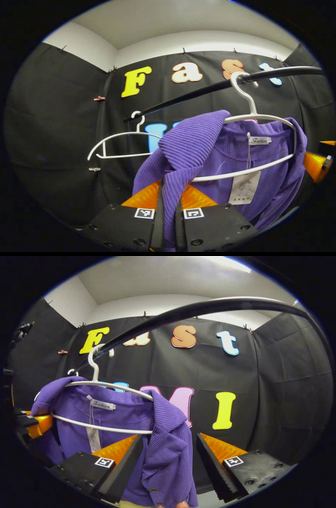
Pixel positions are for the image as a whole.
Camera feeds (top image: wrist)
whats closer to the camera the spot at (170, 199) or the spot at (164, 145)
spot at (170, 199)

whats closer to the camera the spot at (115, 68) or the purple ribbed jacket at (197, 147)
purple ribbed jacket at (197, 147)

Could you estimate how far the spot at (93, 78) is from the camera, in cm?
86.7

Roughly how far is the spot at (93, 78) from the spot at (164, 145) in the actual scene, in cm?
120.9

